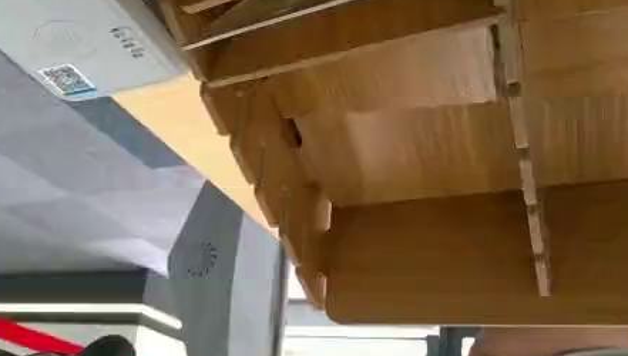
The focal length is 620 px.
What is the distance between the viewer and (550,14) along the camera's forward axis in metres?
0.206

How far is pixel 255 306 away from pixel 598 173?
1.280m

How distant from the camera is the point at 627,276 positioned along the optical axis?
0.258 metres

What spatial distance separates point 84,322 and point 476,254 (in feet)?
11.196

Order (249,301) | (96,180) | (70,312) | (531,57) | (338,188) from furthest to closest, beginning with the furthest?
(70,312) > (96,180) > (249,301) > (338,188) > (531,57)

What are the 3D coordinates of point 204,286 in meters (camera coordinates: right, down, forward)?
(-0.257, 0.255, 1.408)

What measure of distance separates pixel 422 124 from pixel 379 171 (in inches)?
1.35

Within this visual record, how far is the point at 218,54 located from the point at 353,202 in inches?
4.74

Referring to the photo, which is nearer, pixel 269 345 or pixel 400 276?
pixel 400 276

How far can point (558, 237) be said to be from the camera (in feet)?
0.901

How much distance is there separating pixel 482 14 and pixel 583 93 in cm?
6.8

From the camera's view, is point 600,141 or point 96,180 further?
point 96,180

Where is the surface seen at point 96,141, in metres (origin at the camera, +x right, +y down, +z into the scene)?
(-0.747, -0.128, 2.044)

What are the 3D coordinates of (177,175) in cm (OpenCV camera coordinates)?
(-51.0, -0.8, 225.5)

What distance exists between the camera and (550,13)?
0.675 ft

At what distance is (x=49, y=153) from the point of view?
213.0 cm

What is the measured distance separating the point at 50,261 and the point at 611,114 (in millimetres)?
3500

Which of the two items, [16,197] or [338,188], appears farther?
[16,197]

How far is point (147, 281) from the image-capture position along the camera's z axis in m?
3.316

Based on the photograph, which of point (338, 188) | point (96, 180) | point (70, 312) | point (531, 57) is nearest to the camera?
point (531, 57)

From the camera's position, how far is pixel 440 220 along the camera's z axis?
300mm

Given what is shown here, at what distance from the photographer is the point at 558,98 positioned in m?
0.245

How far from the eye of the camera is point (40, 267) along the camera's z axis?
345.0cm
